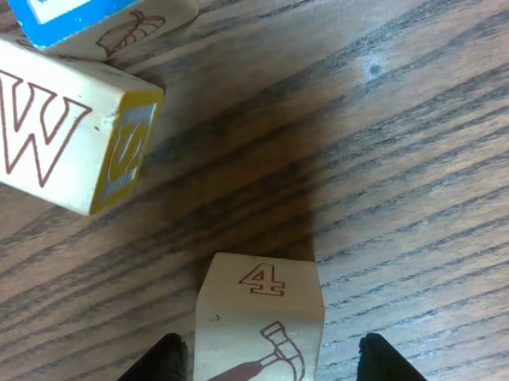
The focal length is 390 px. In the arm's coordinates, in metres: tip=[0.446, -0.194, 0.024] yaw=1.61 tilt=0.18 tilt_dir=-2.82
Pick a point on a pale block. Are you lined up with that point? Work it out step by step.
Pale block: at (258, 331)
Going straight down, the gripper lands at: (262, 355)
Offset right in the image: about -0.002 m
Offset up in the image: about 0.009 m
Image right, in the arm's axes = (cos(yaw), sin(yaw)) = (cos(1.61), sin(1.61)) = (-0.039, 0.999)
Image up, in the arm's axes = (-sin(yaw), cos(yaw)) = (-0.999, -0.039)
Move = offset right * image right + offset up * image up = -0.002 * (-0.039, 0.999) + 0.009 * (-0.999, -0.039) = (-0.009, -0.002) m
New position = tip + move = (0.446, -0.194) + (-0.009, -0.002) = (0.437, -0.196) m
Length of the move = sqrt((-0.009)^2 + (-0.002)^2) = 0.009 m
Lined up (within 0.02 m)? 0.009 < 0.02, so yes
